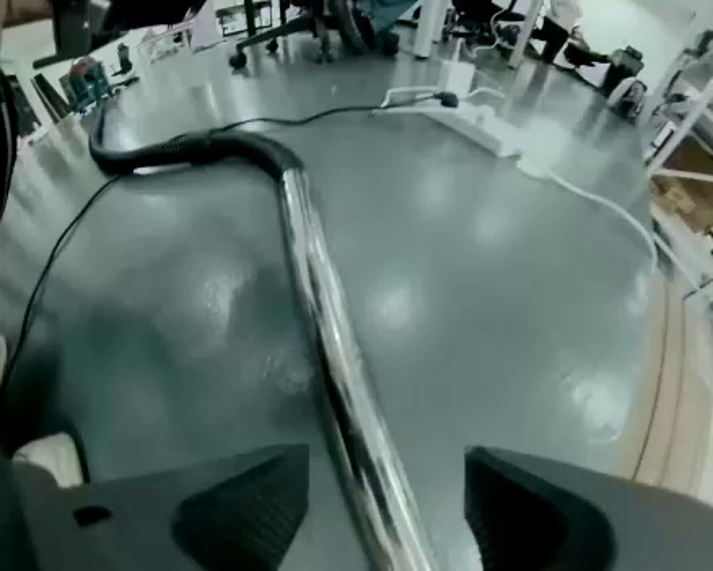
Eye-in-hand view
Give me the depth of the spot at pixel 450,204. Answer: About 29.3 centimeters from the camera.
Tell me the distance from the viewpoint to the spot at pixel 593,278. Answer: 22.9 centimeters from the camera.
Find the distance between the spot at pixel 575,278 and the camera. Answer: Looks like 22.9 centimeters.
If I'm looking through this camera, how far away is the spot at pixel 441,265? Answer: 24.2 centimeters from the camera.
what is distance between the spot at pixel 593,278 and the spot at pixel 388,174 Answer: 30.0 centimeters or so.
Are the camera and the spot at pixel 388,174 separated by more than 20 centimeters? Yes or no? Answer: yes
What distance separates the spot at pixel 544,264 from the spot at pixel 450,204? Answer: They're about 13.5 centimeters apart.
